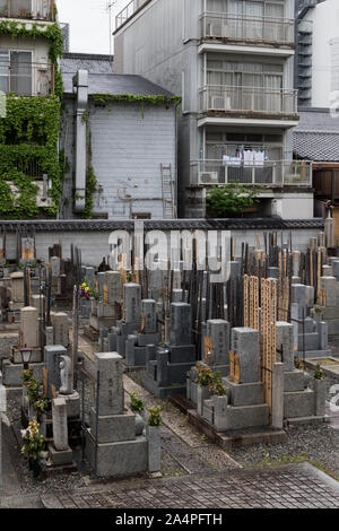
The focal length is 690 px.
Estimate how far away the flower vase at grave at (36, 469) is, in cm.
986.7
